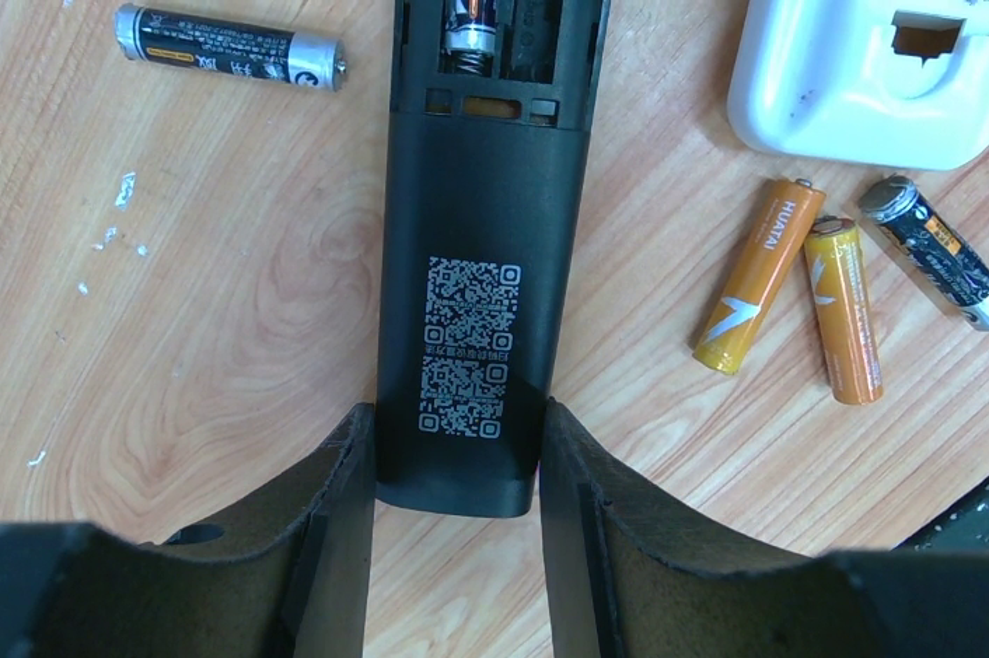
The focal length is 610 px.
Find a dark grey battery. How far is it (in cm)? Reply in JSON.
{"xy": [170, 38], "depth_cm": 11.4}
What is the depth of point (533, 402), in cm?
13.2
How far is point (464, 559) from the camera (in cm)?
7.9
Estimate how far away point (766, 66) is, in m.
0.109
